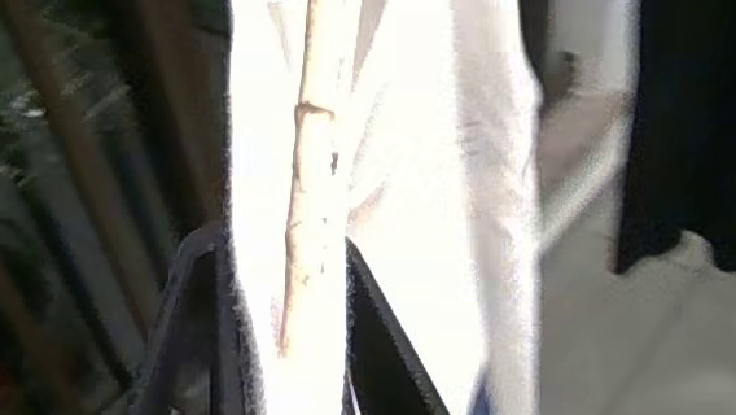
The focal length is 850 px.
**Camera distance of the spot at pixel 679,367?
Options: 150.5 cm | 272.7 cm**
150.5 cm

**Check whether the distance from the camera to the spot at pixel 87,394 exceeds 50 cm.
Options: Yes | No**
Yes

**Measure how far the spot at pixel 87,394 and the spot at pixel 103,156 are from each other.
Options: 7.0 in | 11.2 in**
11.2 in

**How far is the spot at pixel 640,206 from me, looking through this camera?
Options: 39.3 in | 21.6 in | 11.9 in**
39.3 in

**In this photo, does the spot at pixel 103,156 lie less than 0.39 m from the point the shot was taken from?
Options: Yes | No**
No

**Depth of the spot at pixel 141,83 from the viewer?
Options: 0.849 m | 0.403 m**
0.849 m

